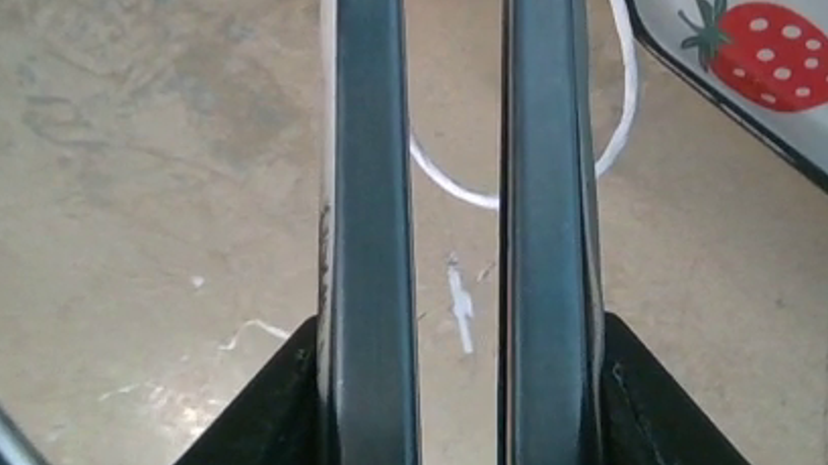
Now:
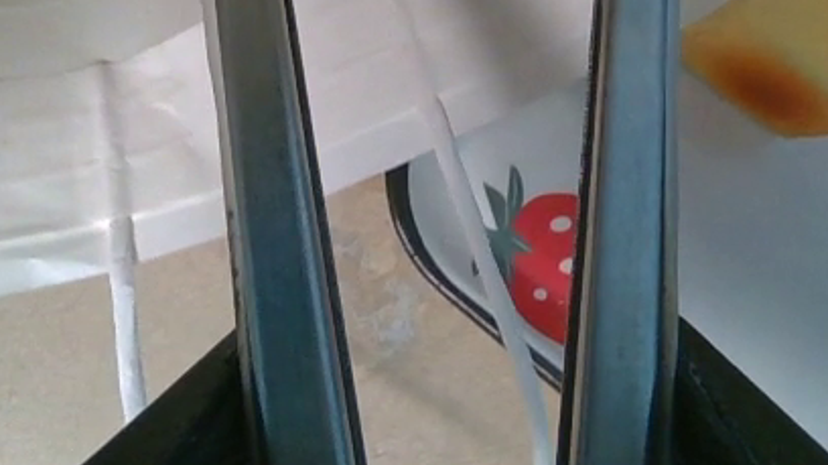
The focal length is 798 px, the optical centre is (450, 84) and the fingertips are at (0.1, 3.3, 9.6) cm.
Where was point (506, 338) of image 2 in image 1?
[716, 99]
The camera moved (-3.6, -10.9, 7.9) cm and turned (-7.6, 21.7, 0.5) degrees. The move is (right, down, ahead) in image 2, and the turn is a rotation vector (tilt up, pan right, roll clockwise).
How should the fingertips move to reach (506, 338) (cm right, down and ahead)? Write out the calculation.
Match in image 1: (716, 99)
Lens distortion: small
Corrected for the turn = (716, 99) rotated by (7.6, -21.7, -0.5) degrees = (404, -8)
Disparity in y = -8 - 338 = -346 px
Pixels from centre = -8 - 84 = -92 px
Depth = (focal length * move down - pixels from centre * move ahead) / disparity = (798 * (-10.9) - (-92) * 7.9) / (-346) = (-8698.2 - (-726.8)) / (-346) = -7971.4 / (-346) = 23.0 cm
Right of the camera = (x - centre x) * depth / focal length = (506 - 450) * 23.0 / 798 = 1.6 cm
Down from the camera = (y - centre y) * depth / focal length = (338 - 84) * 23.0 / 798 = 7.3 cm
From the fingertips = (right, down, depth) - fingertips = (1.6, 7.3, 23.0) - (0.1, 3.3, 9.6) = (1.5, 4.0, 13.4) cm
Between the fingers? no
